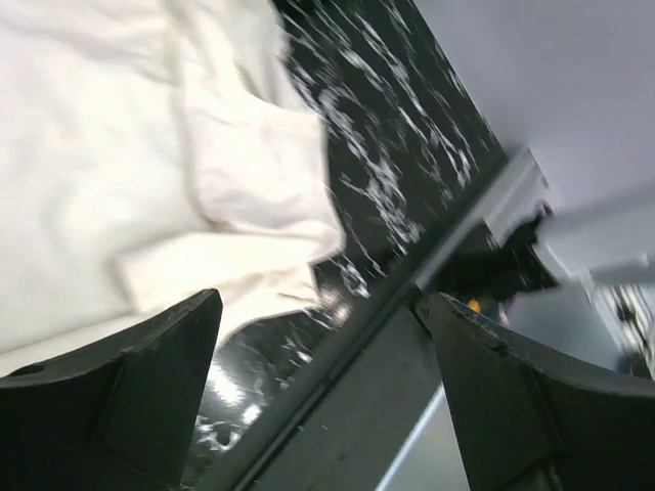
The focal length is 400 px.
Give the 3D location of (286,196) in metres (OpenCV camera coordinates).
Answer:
(-0.046, -0.056, 0.430)

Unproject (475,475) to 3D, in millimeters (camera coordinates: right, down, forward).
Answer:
(38, 58, 101)

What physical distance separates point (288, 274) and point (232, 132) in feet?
0.515

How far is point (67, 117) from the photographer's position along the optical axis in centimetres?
33.2

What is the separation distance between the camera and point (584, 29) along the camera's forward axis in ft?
1.812

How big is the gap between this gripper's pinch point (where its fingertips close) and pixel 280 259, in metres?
0.228

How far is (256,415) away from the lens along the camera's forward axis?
14.99 inches

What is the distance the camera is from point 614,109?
591mm

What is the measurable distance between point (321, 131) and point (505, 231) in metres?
0.345

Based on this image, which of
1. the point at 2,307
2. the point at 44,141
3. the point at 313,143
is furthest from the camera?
the point at 313,143

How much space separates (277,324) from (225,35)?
30.9 cm

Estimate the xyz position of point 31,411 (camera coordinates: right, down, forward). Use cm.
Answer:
(-4.2, 2.3, 5.5)

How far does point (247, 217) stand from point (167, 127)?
0.112 metres

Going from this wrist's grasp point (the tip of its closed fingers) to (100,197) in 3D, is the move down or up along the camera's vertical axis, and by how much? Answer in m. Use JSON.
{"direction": "up", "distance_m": 0.063}

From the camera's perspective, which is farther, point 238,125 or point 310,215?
point 310,215

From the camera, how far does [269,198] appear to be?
420mm

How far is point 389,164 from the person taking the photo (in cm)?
51.8

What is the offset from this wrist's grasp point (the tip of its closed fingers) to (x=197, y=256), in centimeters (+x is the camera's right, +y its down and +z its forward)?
(-10.9, -1.3, 18.4)

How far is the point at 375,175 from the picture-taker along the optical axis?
1.648 feet

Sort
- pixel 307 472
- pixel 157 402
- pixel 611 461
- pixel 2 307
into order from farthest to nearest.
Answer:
1. pixel 307 472
2. pixel 2 307
3. pixel 157 402
4. pixel 611 461

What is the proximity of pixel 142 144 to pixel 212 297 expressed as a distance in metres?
0.282

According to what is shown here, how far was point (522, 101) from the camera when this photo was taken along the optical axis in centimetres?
66.2

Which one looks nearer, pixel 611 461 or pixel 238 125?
pixel 611 461

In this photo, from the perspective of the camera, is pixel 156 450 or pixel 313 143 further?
pixel 313 143

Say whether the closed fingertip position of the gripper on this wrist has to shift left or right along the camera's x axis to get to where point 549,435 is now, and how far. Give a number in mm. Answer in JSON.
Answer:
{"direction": "right", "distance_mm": 40}

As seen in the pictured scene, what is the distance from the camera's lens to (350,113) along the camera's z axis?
49.6 centimetres

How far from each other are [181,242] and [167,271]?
0.026 metres
